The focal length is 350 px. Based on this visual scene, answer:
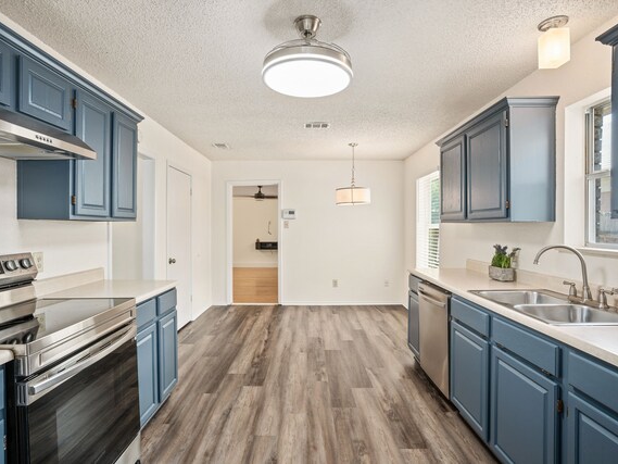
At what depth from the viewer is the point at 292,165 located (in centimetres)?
576

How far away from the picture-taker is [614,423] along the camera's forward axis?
120cm

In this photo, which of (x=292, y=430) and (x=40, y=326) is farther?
(x=292, y=430)

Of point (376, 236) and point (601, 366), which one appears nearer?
point (601, 366)

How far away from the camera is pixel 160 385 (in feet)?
7.89

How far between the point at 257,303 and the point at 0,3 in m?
4.83

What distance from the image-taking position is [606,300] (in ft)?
6.20

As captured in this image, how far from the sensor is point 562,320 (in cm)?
203

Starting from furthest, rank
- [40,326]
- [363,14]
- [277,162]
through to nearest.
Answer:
[277,162], [363,14], [40,326]

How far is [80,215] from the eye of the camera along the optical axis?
2.13m

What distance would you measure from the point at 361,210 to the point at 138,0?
4.51 metres

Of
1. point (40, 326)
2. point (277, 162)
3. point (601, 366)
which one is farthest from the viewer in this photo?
point (277, 162)

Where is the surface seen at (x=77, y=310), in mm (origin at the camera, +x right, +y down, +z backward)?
(-1202, 406, -1784)

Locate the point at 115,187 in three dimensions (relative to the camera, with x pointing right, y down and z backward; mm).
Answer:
(-1378, -318, -2448)

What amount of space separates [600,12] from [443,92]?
1.16m

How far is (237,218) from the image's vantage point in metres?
10.6

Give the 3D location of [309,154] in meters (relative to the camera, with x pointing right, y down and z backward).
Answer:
(0.00, -1.20, -5.36)

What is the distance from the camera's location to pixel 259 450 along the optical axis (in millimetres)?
2098

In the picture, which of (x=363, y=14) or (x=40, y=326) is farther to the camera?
(x=363, y=14)

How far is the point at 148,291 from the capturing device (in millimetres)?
2271

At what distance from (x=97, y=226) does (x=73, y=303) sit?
103cm

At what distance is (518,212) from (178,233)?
12.0ft

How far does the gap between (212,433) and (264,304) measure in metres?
3.54
